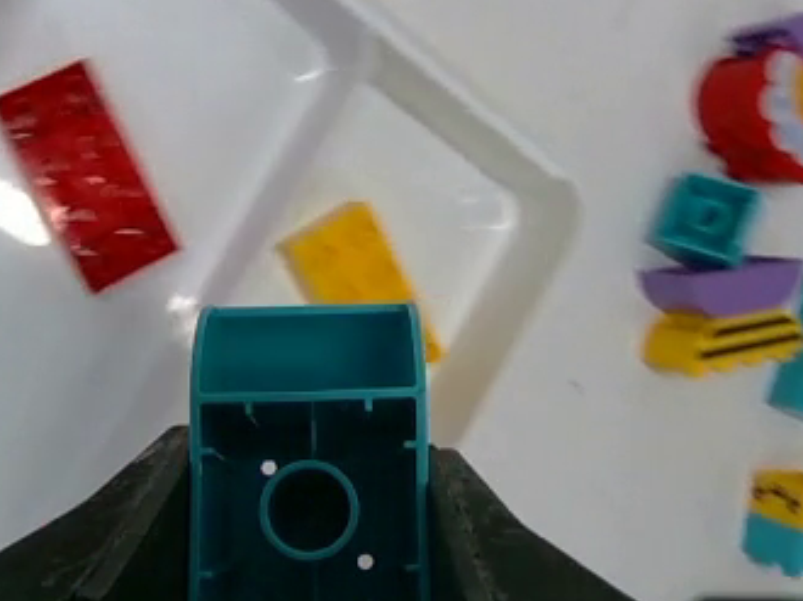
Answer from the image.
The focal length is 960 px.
<question>Looking through the camera, which side of the yellow lego at (339,259) does the red lego at (100,210) not sit on, left or right?</question>
<answer>Right.</answer>
<question>If this photo were printed on clear film and viewed from the back, would the yellow lego at (339,259) be on the left or right of the red lego at (100,210)?</question>
<answer>Left.</answer>
